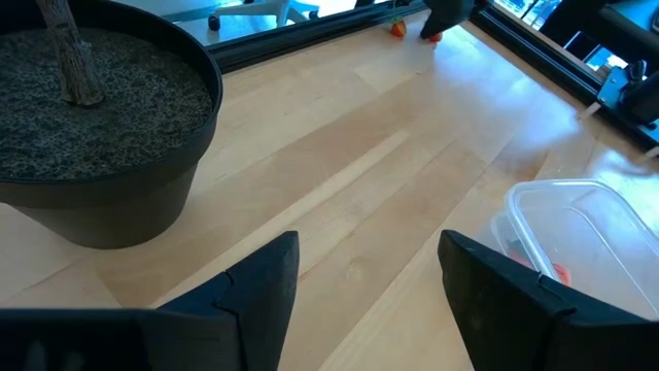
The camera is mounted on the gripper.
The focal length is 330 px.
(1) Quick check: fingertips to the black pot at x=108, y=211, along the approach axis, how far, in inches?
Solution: 1.7
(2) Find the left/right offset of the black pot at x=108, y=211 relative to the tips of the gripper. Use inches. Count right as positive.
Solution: -4.5
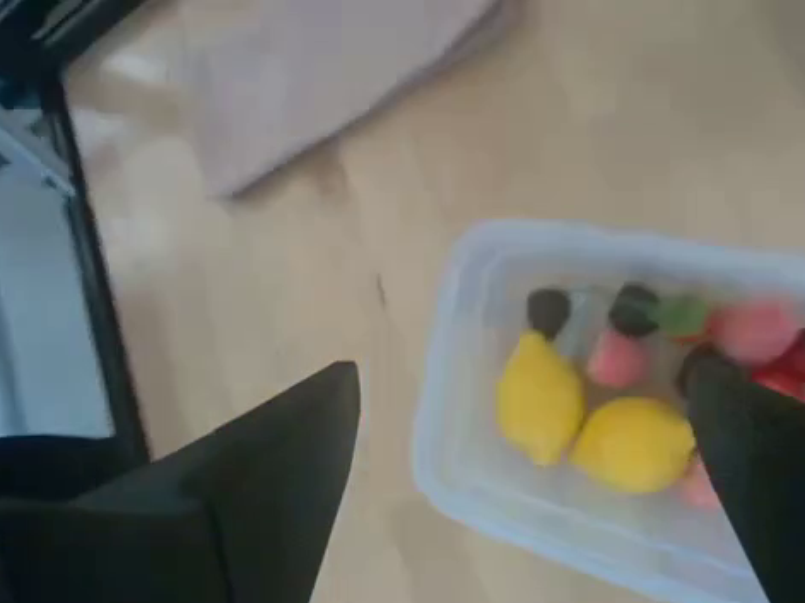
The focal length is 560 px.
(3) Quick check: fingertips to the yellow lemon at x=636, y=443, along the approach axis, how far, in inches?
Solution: 3.7
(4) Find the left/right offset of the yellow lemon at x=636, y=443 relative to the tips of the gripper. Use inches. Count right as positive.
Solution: 2.1
